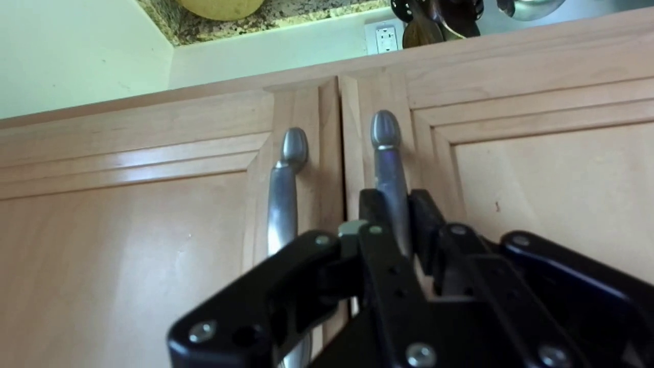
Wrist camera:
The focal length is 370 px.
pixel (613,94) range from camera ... 192 millimeters
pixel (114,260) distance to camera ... 217 millimeters
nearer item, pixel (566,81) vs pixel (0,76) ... pixel (566,81)
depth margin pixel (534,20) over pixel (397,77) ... 287 millimeters
